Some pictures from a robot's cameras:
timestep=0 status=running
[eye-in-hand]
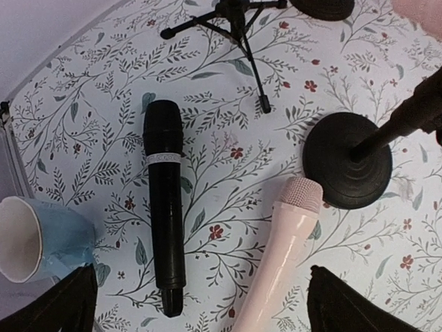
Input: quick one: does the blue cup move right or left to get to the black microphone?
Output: Right.
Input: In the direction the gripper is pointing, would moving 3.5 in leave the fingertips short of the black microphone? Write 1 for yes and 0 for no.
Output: 1
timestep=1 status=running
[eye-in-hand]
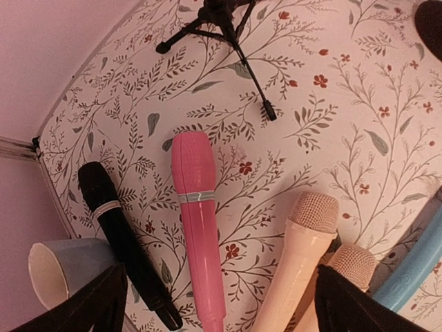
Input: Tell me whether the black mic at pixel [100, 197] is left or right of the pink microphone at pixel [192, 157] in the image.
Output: Left.
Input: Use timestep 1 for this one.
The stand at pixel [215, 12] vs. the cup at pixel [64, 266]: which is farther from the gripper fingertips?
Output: The stand.
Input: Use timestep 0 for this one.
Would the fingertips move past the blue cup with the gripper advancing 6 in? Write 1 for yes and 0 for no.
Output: 1
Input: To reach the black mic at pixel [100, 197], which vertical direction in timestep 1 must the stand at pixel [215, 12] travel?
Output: Down.
